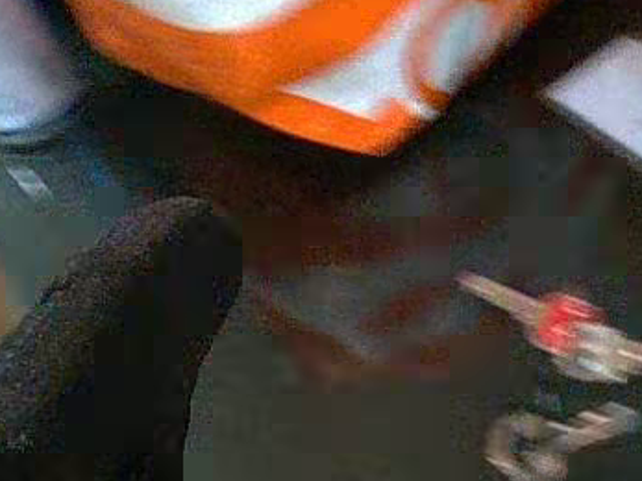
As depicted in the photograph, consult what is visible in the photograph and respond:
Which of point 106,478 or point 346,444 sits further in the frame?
point 346,444

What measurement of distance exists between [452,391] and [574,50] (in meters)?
0.17

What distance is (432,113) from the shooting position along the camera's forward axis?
339mm

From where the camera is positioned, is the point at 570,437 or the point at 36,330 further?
the point at 570,437

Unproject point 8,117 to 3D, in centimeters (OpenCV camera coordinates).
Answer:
(-15.3, -6.1, 38.7)

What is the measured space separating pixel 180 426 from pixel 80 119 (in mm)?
343

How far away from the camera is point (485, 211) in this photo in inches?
11.96

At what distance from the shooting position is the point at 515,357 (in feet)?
0.87

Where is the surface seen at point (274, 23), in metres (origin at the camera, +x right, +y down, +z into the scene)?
(-0.016, -0.077, 0.270)

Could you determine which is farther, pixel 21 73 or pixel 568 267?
pixel 21 73

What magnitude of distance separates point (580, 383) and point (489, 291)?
0.05 m

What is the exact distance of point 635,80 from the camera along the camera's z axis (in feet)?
1.04

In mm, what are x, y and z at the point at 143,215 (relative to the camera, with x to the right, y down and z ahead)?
(-21, -3, 92)

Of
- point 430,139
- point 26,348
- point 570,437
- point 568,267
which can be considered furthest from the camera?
point 430,139

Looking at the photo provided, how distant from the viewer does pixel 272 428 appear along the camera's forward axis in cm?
27.9

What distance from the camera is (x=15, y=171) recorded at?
1.287 feet

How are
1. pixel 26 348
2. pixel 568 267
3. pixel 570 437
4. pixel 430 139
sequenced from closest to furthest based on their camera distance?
pixel 26 348 → pixel 570 437 → pixel 568 267 → pixel 430 139

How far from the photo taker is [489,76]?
34.2 cm

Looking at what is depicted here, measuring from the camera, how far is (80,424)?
68mm

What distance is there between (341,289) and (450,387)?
61mm

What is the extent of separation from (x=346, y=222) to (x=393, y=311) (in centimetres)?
4.8

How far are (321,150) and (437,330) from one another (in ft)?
0.35

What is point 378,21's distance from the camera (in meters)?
0.28
